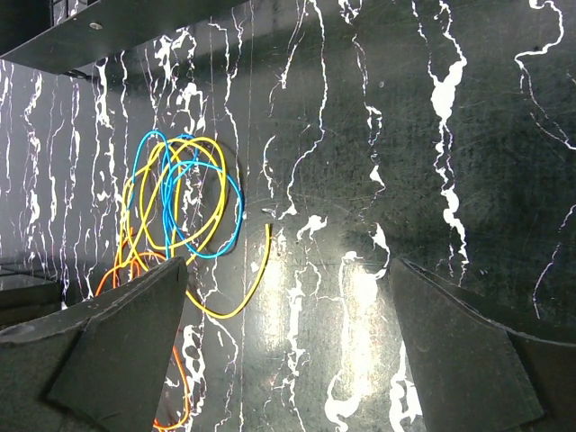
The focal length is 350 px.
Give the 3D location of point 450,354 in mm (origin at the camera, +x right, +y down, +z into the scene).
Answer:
(42, 36, 93)

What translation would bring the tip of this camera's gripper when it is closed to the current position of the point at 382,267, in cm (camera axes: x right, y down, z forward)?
(5.1, 0.6, 4.1)

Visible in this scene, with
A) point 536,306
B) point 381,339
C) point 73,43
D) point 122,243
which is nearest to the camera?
point 536,306

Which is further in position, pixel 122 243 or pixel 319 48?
pixel 122 243

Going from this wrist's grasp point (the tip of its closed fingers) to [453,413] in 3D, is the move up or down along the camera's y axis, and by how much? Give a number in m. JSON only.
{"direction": "down", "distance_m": 0.032}

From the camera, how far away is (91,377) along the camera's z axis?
0.257 ft

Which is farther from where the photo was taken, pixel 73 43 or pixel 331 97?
pixel 73 43

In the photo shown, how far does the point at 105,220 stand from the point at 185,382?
6.90 inches

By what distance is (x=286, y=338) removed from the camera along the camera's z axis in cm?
22.6

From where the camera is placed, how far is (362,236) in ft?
0.645

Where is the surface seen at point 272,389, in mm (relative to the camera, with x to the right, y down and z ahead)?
(-13, 112, 233)

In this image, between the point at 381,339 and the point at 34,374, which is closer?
the point at 34,374

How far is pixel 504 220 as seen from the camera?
158mm

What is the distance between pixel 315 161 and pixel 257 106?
6.0 cm

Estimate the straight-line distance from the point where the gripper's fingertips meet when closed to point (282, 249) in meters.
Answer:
0.078

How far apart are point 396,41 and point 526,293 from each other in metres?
0.139

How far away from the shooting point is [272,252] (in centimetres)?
23.1

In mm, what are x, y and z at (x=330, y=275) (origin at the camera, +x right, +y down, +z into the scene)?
(23, 33, 207)

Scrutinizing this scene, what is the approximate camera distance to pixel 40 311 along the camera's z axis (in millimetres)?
377

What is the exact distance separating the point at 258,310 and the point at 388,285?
9.3cm

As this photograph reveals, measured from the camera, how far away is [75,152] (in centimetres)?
37.8

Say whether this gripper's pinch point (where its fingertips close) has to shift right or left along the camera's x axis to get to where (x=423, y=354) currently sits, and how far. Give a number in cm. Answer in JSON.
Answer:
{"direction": "right", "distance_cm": 4.4}

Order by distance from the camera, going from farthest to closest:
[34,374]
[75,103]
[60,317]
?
[75,103] > [60,317] > [34,374]

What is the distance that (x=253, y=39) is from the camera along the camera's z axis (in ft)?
0.781

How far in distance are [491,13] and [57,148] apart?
0.437 metres

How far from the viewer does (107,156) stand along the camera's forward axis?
34.2 cm
